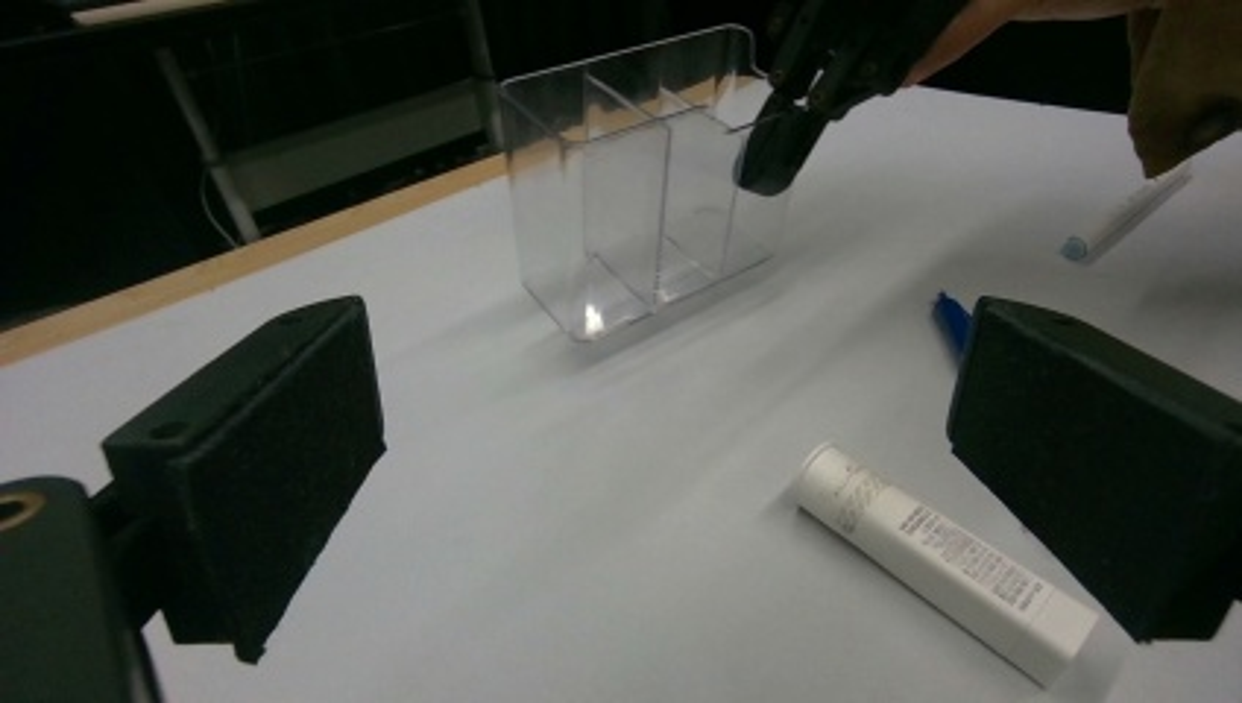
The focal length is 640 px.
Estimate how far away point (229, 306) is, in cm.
39.2
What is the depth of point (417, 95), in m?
1.940
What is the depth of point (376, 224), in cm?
50.8
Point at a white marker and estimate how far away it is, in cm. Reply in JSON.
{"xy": [1012, 607], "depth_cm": 17.5}
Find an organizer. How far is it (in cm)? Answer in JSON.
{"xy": [640, 227], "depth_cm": 27.0}
